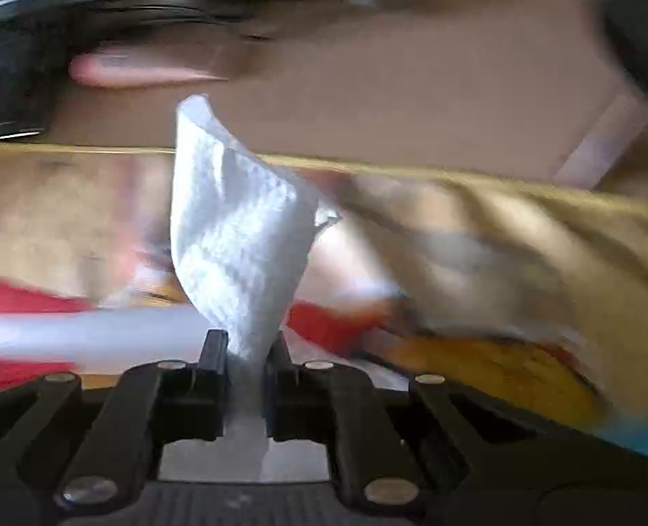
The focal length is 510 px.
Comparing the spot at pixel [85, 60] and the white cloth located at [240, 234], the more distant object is the spot at pixel [85, 60].
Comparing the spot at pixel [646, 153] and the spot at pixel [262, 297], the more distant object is the spot at pixel [646, 153].
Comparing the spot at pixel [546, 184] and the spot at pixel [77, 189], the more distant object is the spot at pixel [77, 189].
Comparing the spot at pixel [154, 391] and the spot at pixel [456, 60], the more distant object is the spot at pixel [456, 60].
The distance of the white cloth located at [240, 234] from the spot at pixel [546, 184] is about 157 mm.
